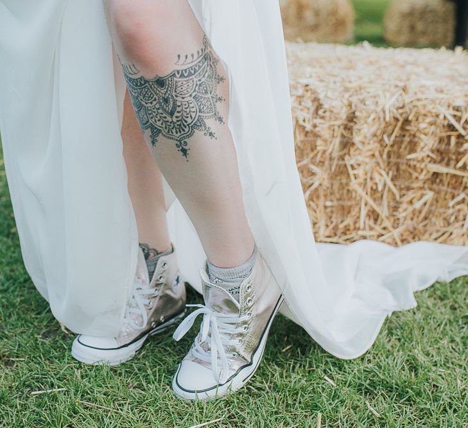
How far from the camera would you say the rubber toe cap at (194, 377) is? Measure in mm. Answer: 1110mm
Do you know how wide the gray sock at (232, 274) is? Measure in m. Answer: 0.070m
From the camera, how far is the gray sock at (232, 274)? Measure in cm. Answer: 110.8cm
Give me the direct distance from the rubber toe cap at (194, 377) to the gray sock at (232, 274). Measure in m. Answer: 0.151m
